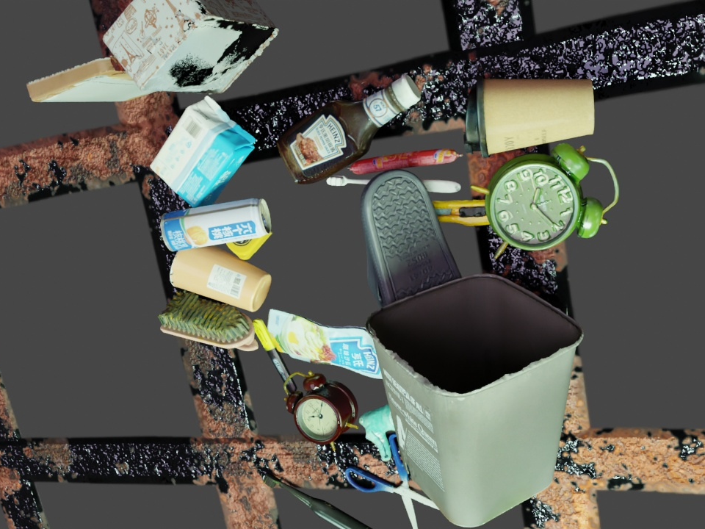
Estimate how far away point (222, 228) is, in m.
0.876
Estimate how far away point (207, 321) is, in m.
0.950
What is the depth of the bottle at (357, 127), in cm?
85.2
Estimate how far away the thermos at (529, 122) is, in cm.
76.3
